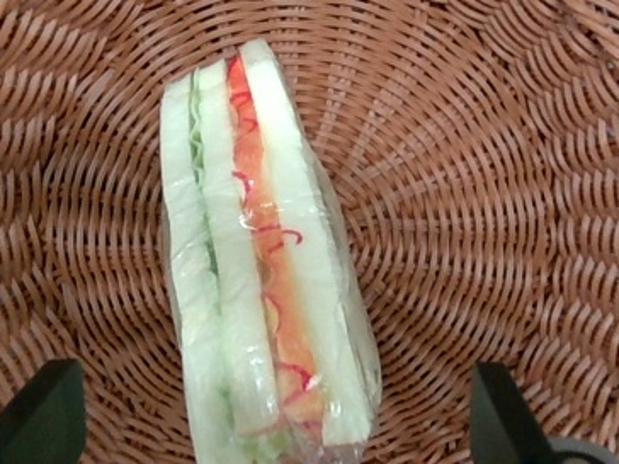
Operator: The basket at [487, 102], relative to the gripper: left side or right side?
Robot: right
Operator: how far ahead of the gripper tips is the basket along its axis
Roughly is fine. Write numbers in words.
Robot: twelve centimetres
